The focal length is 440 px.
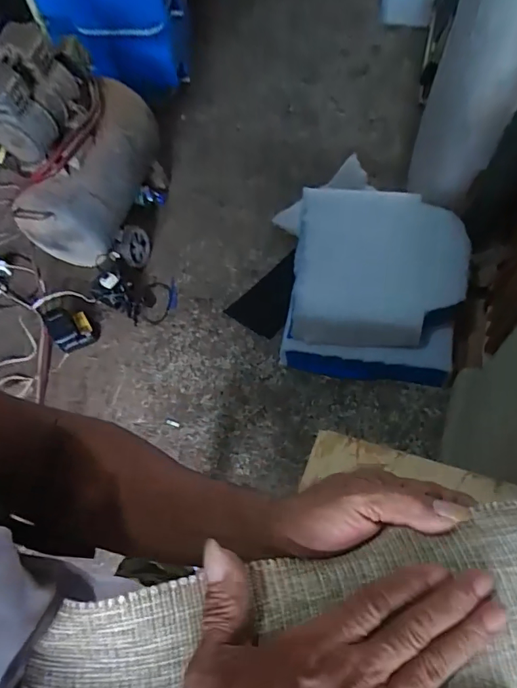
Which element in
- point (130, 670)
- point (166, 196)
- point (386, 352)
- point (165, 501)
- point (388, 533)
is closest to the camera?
point (130, 670)

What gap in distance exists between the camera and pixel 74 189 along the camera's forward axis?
1552mm

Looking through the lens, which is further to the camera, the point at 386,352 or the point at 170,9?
the point at 170,9

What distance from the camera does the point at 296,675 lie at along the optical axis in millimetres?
181

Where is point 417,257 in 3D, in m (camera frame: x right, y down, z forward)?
(0.478, -0.230, 1.310)

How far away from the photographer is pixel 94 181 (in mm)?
1588

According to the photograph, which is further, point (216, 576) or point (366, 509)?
point (366, 509)

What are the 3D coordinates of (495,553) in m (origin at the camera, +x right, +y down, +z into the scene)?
(0.144, 0.127, 0.226)

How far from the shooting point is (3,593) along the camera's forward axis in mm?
233

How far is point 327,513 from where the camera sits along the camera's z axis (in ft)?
0.801

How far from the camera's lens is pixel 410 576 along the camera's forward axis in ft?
0.714

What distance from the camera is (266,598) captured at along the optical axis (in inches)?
8.99

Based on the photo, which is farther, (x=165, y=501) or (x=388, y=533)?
(x=165, y=501)

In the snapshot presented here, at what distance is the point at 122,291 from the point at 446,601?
149.1cm

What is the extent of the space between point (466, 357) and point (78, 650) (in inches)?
55.66

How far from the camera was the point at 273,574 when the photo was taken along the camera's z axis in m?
0.239

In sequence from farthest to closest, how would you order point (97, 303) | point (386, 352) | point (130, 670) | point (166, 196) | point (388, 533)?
point (166, 196) > point (97, 303) > point (386, 352) > point (388, 533) > point (130, 670)

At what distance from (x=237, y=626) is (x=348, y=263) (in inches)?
48.97

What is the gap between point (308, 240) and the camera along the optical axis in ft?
4.554

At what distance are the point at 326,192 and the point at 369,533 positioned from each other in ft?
4.574

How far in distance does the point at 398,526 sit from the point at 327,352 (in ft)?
3.521

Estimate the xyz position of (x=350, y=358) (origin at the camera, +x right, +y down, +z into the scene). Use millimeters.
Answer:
(285, 59, 1305)

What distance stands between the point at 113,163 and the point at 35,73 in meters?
0.256
